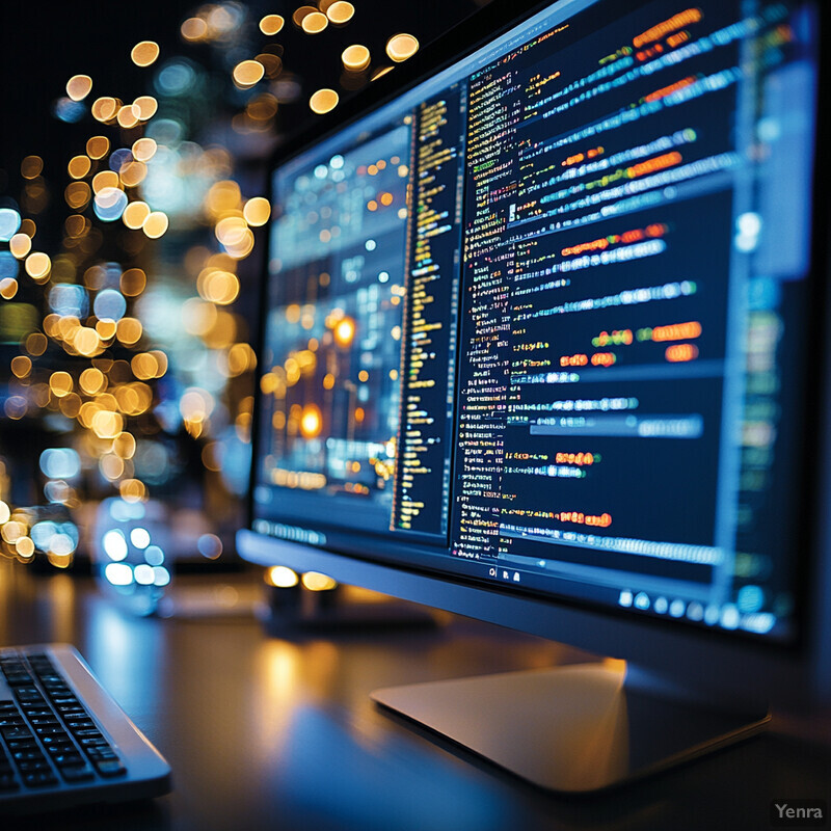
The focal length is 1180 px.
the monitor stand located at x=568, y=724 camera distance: 0.689 m
